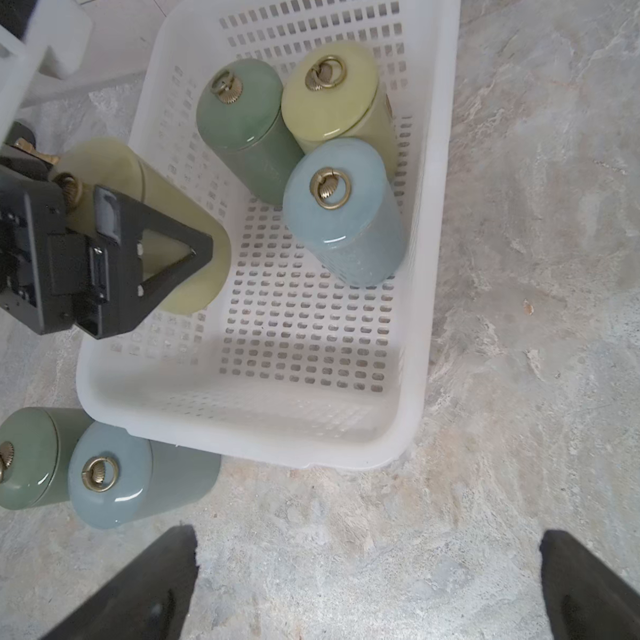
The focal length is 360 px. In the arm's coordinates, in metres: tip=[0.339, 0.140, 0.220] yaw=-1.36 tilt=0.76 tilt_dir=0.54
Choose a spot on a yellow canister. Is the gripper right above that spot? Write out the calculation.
Yellow canister: at (119, 166)
Where the gripper would land: (444, 470)
Gap right in the image ≈ -0.150 m
Gap up in the image ≈ 0.157 m
Image right, in the arm's axes = (cos(yaw), sin(yaw)) = (cos(-1.36), sin(-1.36)) = (0.209, -0.978)
Image up, in the arm's axes = (-sin(yaw), cos(yaw)) = (0.978, 0.209)
Move = gap right × image right + gap up × image up = -0.150 × (0.209, -0.978) + 0.157 × (0.978, 0.209) = (0.122, 0.180) m
New position = tip + move = (0.339, 0.140) + (0.122, 0.180) = (0.461, 0.320) m
Distance to move = √(0.122² + 0.180²) = 0.217 m
Lined up (within 0.02 m)? 0.217 ≥ 0.02, so no
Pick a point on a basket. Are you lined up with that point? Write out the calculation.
Basket: at (434, 232)
Where the gripper would land: (444, 470)
Gap right in the image ≈ 0.011 m (measured parallel to the ground, though from here the point appears left of the landing spot)
Gap up in the image ≈ 0.136 m
Image right, in the arm's axes = (cos(yaw), sin(yaw)) = (cos(-1.36), sin(-1.36)) = (0.209, -0.978)
Image up, in the arm's axes = (-sin(yaw), cos(yaw)) = (0.978, 0.209)
Move = gap right × image right + gap up × image up = 0.011 × (0.209, -0.978) + 0.136 × (0.978, 0.209) = (0.135, 0.018) m
New position = tip + move = (0.339, 0.140) + (0.135, 0.018) = (0.474, 0.158) m
Distance to move = √(0.135² + 0.018²) = 0.136 m
Lined up (within 0.02 m)? 0.136 ≥ 0.02, so no
